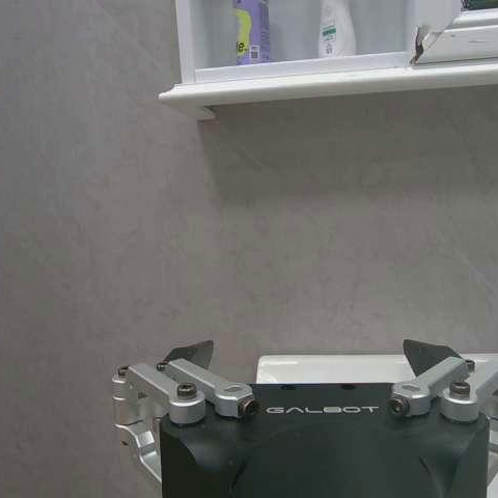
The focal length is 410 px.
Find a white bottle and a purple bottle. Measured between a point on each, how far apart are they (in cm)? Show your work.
White bottle: pixel (335, 35), depth ≈ 48.9 cm
Purple bottle: pixel (252, 44), depth ≈ 49.5 cm
Offset across the image ≈ 10.1 cm
Depth offset = 49.5 − 48.9 = 0.6 cm
Distance = √(offset across the image² + depth offset²) = √(10.1² + 0.6²) = 10.1 cm
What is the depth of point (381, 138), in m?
0.57
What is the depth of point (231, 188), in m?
0.61
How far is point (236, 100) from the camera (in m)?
0.48
